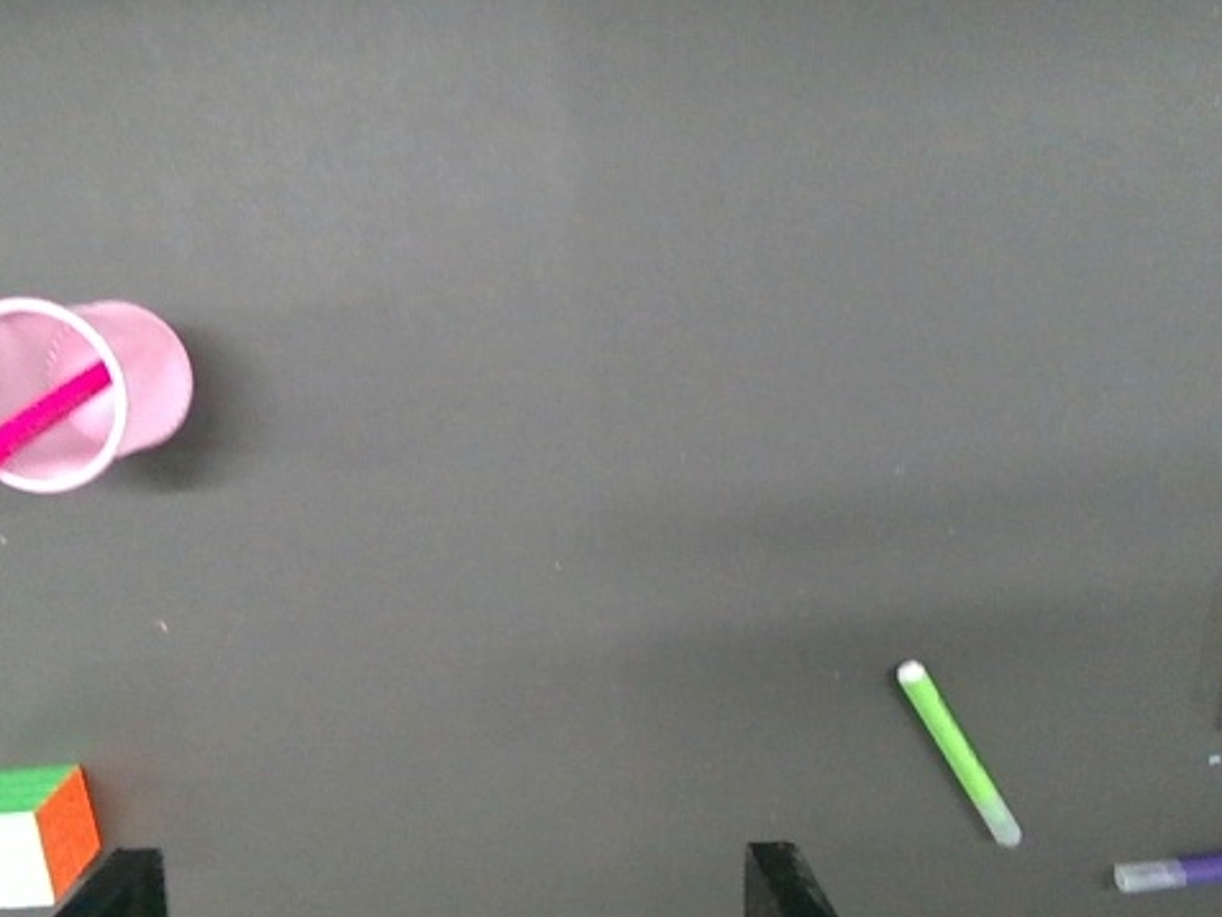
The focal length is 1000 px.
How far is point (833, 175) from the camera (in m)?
0.513
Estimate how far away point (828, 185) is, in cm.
51.4
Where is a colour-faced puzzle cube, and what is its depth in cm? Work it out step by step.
Location: (21, 833)
Opposite edges: (4, 772), (34, 907)
Span in the image = √((34 - 4)² + (907 - 772)²) = 138 px
Actual span ≈ 8.5 cm
Distance from the camera = focal length · actual span / span in the image = 1000 · 8.5 / 138 = 61.6 cm
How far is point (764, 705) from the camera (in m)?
0.590
